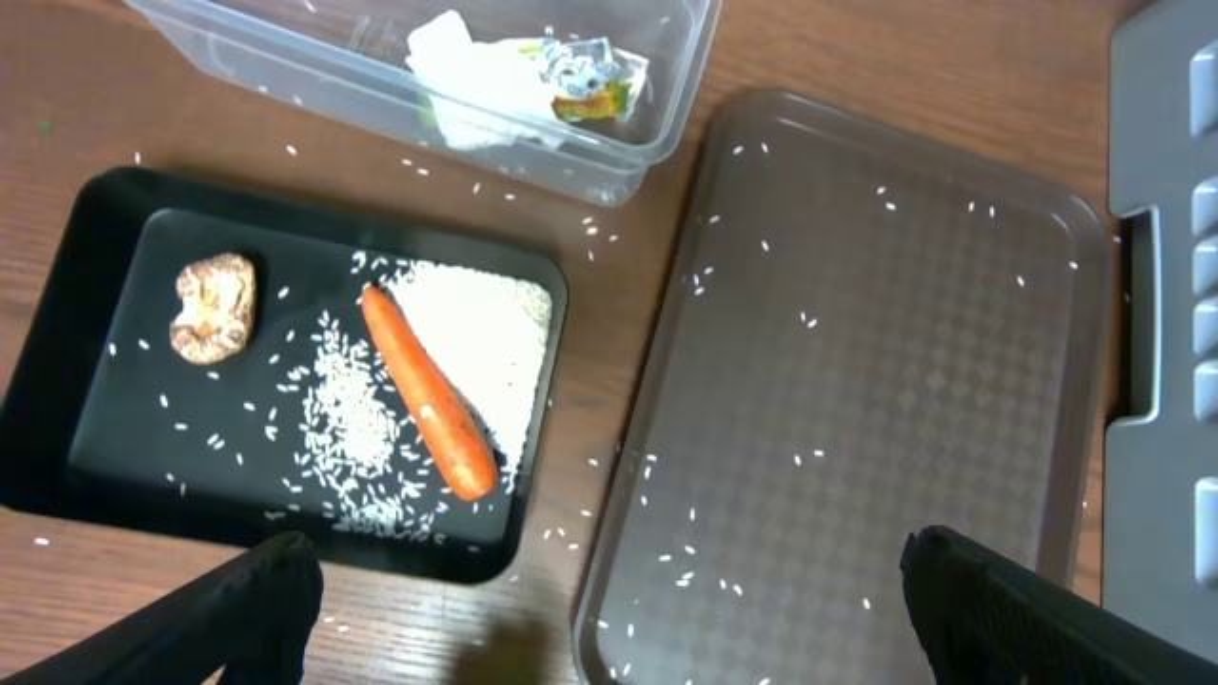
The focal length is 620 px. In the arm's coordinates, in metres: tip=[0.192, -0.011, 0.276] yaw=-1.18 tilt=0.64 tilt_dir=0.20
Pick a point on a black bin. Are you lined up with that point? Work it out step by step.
Black bin: at (78, 343)
Going straight down, the gripper lands at: (545, 477)
Gap right in the picture ≈ -0.262 m
Gap up in the picture ≈ 0.071 m
Picture right, in the arm's axes = (cos(yaw), sin(yaw)) = (cos(-1.18), sin(-1.18)) = (0.381, -0.925)
Picture up, in the arm's axes = (-sin(yaw), cos(yaw)) = (0.925, 0.381)
Move = gap right × picture right + gap up × picture up = -0.262 × (0.381, -0.925) + 0.071 × (0.925, 0.381) = (-0.034, 0.269) m
Goal = tip + move = (0.192, -0.011) + (-0.034, 0.269) = (0.158, 0.258) m
Distance to move = √((-0.034)² + 0.269²) = 0.271 m
Lined up (within 0.02 m)? 0.271 ≥ 0.02, so no
